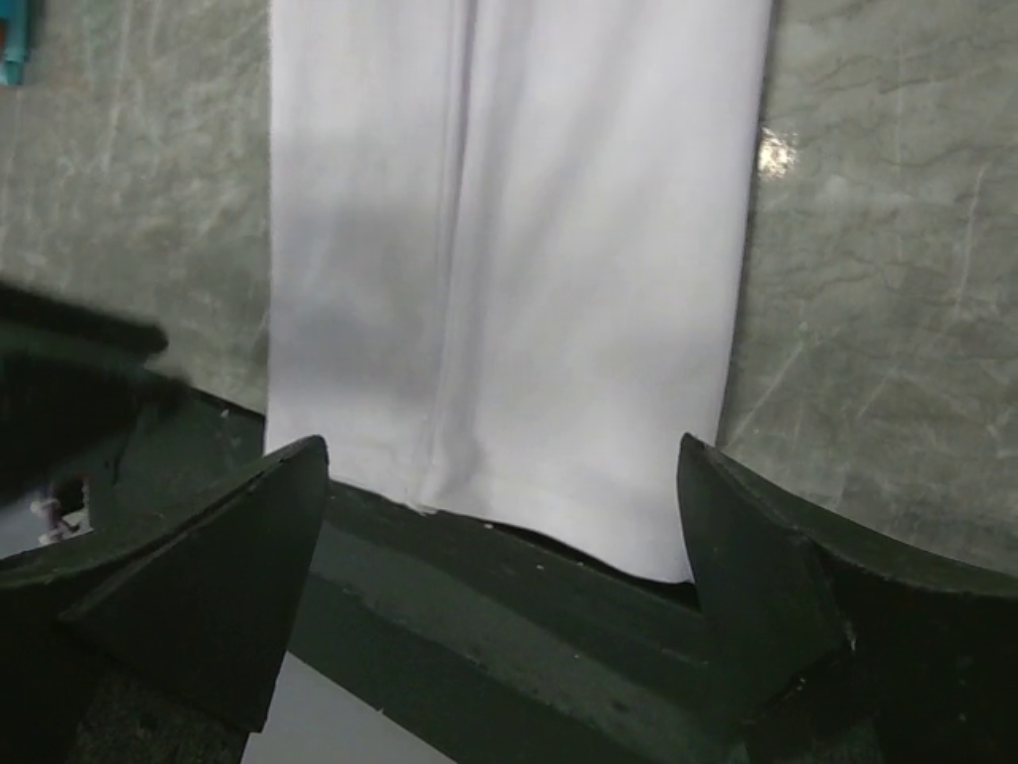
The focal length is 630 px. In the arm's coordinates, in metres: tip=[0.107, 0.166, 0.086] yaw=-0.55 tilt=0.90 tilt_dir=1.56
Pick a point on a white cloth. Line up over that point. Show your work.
White cloth: pixel (511, 179)
Where the gripper would land: (638, 405)
Error right in the image: about -0.052 m
Error up in the image: about 0.082 m
Image right, in the arm's axes = (cos(yaw), sin(yaw)) = (cos(-0.55), sin(-0.55)) = (0.853, -0.523)
Image up, in the arm's axes = (-sin(yaw), cos(yaw)) = (0.523, 0.853)
Move = error right * image right + error up * image up = -0.052 * (0.853, -0.523) + 0.082 * (0.523, 0.853) = (-0.001, 0.097) m
Goal = tip + move = (0.107, 0.166) + (-0.001, 0.097) = (0.106, 0.263) m
Distance to move = sqrt((-0.001)^2 + 0.097^2) = 0.097 m
Lined up to begin with (within 0.02 m)? 0.097 >= 0.02, so no
